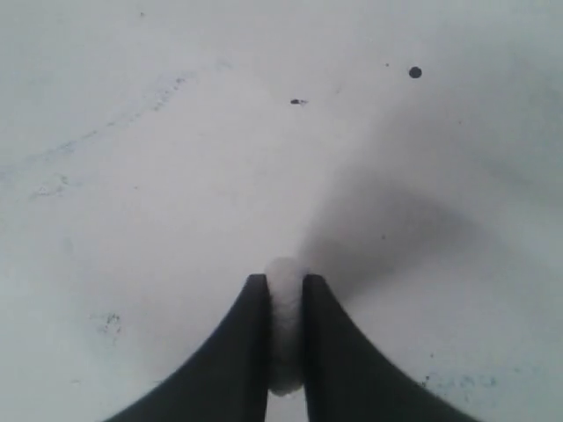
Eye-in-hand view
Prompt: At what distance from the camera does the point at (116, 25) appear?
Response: The point at (116, 25) appears at a camera distance of 17.1 centimeters.

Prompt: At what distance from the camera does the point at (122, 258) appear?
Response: The point at (122, 258) appears at a camera distance of 14.4 centimeters.

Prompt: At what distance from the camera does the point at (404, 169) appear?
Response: The point at (404, 169) appears at a camera distance of 14.6 centimeters.

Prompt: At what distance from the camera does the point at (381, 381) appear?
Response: The point at (381, 381) appears at a camera distance of 7.0 centimeters.

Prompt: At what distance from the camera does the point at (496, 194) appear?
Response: The point at (496, 194) appears at a camera distance of 14.1 centimeters.

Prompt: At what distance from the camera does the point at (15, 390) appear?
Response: The point at (15, 390) appears at a camera distance of 14.0 centimeters.

